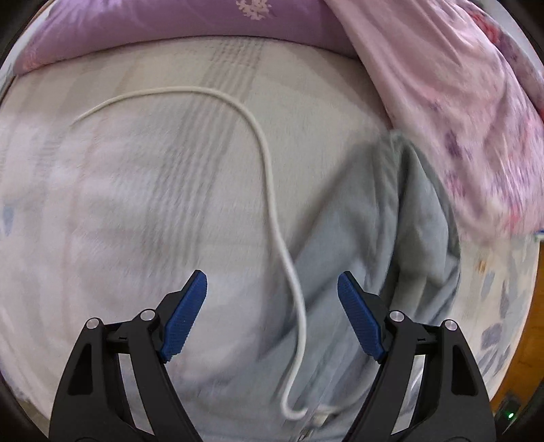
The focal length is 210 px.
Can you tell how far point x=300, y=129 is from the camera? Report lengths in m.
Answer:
0.162 meters
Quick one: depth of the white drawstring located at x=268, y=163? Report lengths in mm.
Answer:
156 millimeters
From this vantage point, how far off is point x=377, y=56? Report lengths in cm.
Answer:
13.5 centimeters
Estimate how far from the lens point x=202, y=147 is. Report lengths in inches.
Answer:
5.9 inches
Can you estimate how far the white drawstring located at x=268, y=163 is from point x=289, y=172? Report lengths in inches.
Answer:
0.7 inches
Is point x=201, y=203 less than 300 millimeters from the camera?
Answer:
yes
